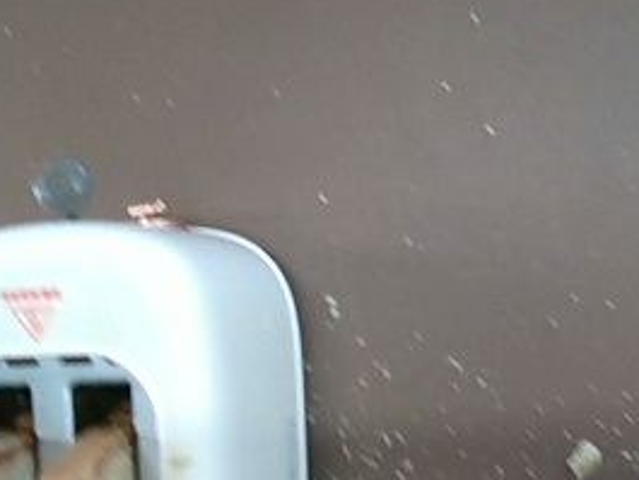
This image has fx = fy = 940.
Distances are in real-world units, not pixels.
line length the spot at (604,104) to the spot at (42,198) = 27.8 cm
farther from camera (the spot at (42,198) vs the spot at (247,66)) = The spot at (247,66)
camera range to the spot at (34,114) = 53.7 cm
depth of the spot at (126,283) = 35.2 cm
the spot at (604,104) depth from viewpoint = 48.2 cm
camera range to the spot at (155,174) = 52.3 cm
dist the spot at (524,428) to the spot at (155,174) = 24.1 cm
